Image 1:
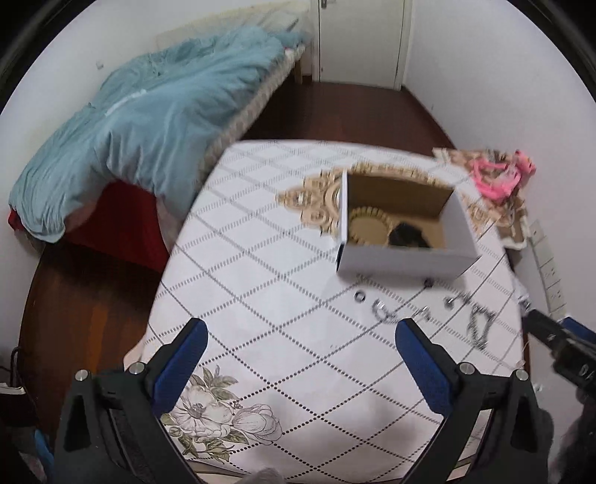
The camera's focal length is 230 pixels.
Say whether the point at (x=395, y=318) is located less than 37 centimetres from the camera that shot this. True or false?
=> true
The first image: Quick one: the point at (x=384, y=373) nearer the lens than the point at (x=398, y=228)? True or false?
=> true
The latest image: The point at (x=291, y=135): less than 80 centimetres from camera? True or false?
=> false
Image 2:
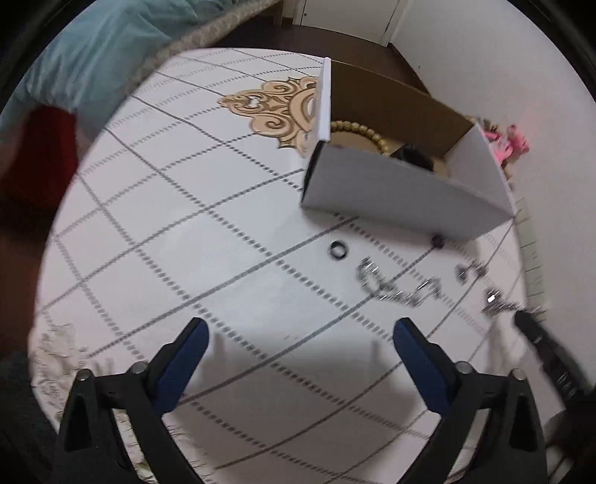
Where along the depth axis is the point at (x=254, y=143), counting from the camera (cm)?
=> approx. 18.4 centimetres
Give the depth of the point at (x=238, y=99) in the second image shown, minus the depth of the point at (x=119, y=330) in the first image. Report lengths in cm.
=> -46.0 centimetres
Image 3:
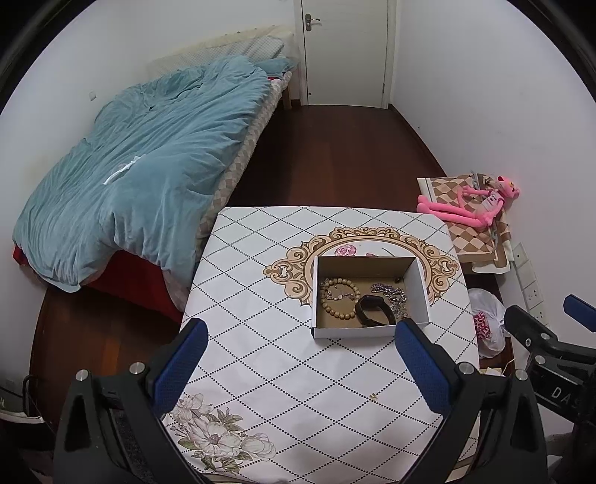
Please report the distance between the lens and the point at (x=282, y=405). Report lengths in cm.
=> approx. 29.8 centimetres
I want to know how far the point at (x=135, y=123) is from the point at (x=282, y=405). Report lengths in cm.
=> approx. 161.4 centimetres
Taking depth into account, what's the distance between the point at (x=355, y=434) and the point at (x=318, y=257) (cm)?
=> approx. 29.6 centimetres
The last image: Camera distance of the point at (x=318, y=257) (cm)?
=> approx. 37.0 centimetres
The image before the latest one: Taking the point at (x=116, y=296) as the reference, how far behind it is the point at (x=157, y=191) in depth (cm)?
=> approx. 3.0 centimetres
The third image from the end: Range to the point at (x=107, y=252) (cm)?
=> approx. 59.8 centimetres
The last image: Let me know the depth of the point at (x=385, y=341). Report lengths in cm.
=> approx. 34.6 centimetres
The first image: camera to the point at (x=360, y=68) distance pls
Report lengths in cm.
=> approx. 166.5 centimetres
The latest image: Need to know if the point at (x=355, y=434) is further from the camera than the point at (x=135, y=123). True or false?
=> false
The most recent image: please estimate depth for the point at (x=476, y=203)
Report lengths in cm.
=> approx. 79.3 centimetres
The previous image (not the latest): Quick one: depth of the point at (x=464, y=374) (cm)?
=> approx. 5.8 centimetres
